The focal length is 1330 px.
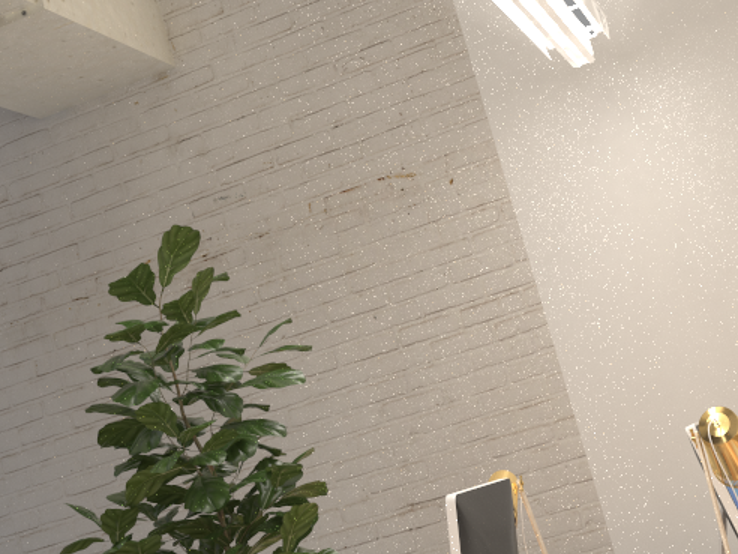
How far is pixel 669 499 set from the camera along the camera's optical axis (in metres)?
4.27

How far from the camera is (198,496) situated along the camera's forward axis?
2225 millimetres

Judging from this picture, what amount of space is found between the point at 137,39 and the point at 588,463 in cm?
216

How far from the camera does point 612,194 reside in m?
4.40

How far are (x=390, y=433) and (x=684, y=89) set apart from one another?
1.54 meters

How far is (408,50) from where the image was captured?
4.70 meters

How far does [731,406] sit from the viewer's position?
4219 mm

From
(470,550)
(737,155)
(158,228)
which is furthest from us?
(158,228)

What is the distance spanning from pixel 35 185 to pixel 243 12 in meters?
1.05

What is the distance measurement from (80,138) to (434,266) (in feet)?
4.89

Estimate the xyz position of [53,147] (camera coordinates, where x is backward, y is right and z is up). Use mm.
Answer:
(-5175, -1187, 489)

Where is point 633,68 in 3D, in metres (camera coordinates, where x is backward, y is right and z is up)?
(-4.41, 0.89, 0.70)

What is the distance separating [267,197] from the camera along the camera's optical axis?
485 cm

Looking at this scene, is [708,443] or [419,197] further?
[419,197]

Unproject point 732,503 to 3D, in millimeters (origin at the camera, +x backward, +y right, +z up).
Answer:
(-2924, 815, -509)

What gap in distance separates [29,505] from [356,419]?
1.33 meters

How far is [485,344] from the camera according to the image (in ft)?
14.9

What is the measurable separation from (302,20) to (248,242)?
0.83m

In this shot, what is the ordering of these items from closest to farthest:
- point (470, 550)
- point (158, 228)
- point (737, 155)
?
point (470, 550), point (737, 155), point (158, 228)

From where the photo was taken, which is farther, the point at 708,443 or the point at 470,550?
the point at 470,550

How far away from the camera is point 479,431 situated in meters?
4.51

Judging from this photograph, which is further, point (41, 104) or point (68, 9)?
point (41, 104)

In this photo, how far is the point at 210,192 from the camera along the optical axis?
194 inches
